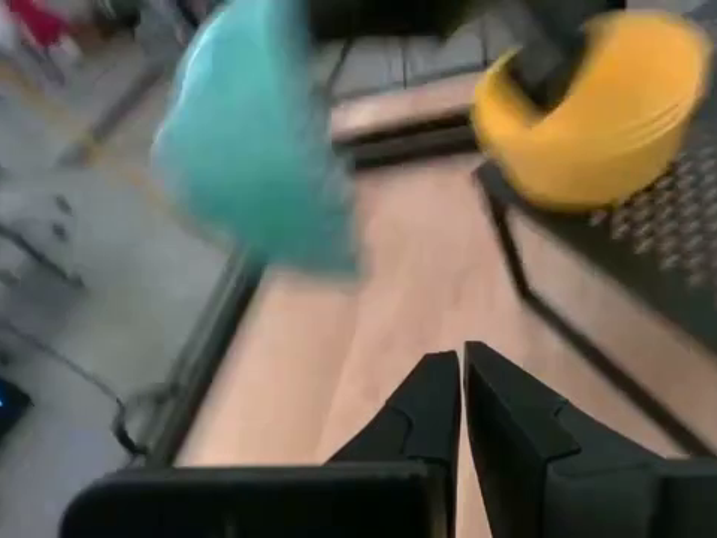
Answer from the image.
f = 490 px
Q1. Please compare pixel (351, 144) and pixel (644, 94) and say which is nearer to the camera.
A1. Pixel (644, 94).

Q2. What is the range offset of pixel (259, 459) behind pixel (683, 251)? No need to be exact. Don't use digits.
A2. Two hundred thirty millimetres.

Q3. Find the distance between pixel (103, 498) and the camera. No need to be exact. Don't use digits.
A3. Thirty-eight millimetres.

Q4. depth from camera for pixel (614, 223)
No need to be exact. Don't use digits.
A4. Two hundred fifty-one millimetres.

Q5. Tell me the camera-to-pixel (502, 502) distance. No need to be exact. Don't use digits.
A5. Seventy-four millimetres.

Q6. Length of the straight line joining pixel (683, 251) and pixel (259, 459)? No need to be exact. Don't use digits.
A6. Three hundred eighty-six millimetres.

